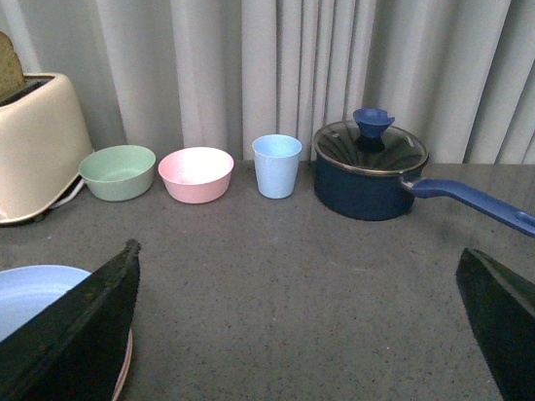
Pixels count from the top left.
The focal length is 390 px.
[request] Is the long handle left or right of the gripper, and by how much? Tell me briefly.
[reply] Should be 0.24 m to the right.
[request] Does the TCP fall short of the long handle after 0.12 m along its heading? Yes or no?
[reply] yes
